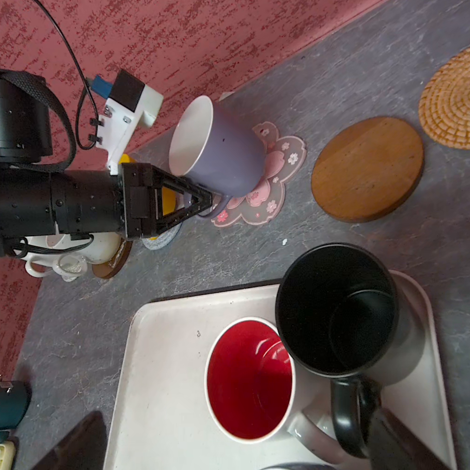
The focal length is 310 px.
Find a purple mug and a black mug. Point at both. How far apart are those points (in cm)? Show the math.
Purple mug: pixel (222, 150), depth ~ 33.1 cm
Black mug: pixel (337, 309), depth ~ 28.6 cm
Difference across the image ~ 18.4 cm
Depth difference = 33.1 - 28.6 = 4.5 cm
Distance = sqrt(difference across the image**2 + depth difference**2) = sqrt(18.4**2 + 4.5**2) = 18.9 cm
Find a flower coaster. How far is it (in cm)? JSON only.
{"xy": [278, 175], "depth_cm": 39.9}
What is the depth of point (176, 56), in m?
0.514
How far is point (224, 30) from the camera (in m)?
0.469
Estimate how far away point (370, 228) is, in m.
0.306
